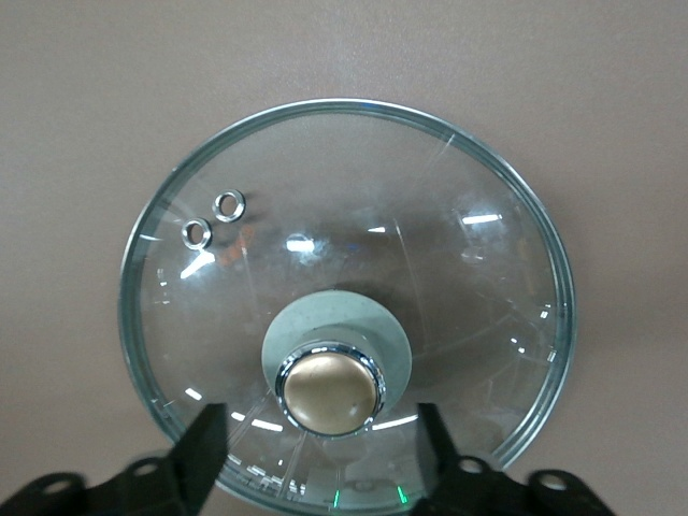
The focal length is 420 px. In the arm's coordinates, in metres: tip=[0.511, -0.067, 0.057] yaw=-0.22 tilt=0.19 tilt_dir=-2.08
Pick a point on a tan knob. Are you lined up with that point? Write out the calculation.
Tan knob: at (330, 391)
Where the gripper would land: (323, 409)
Gap right in the image ≈ 0.003 m
Gap up in the image ≈ 0.008 m
Image right, in the arm's axes = (cos(yaw), sin(yaw)) = (cos(-0.22), sin(-0.22)) = (0.976, -0.218)
Image up, in the arm's axes = (-sin(yaw), cos(yaw)) = (0.218, 0.976)
Move = gap right × image right + gap up × image up = 0.003 × (0.976, -0.218) + 0.008 × (0.218, 0.976) = (0.005, 0.007) m
Target = tip + move = (0.511, -0.067) + (0.005, 0.007) = (0.516, -0.060) m
Length of the move = √(0.005² + 0.007²) = 0.009 m
Lined up (within 0.02 m)? 0.009 < 0.02, so yes
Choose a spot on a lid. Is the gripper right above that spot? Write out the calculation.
Lid: at (367, 206)
Where the gripper would land: (323, 409)
Gap right in the image ≈ 0.018 m
Gap up in the image ≈ 0.074 m
Image right, in the arm's axes = (cos(yaw), sin(yaw)) = (cos(-0.22), sin(-0.22)) = (0.976, -0.218)
Image up, in the arm's axes = (-sin(yaw), cos(yaw)) = (0.218, 0.976)
Move = gap right × image right + gap up × image up = 0.018 × (0.976, -0.218) + 0.074 × (0.218, 0.976) = (0.034, 0.068) m
Target = tip + move = (0.511, -0.067) + (0.034, 0.068) = (0.545, 0.001) m
Length of the move = √(0.034² + 0.068²) = 0.076 m
Lined up (within 0.02 m)? 0.076 ≥ 0.02, so no
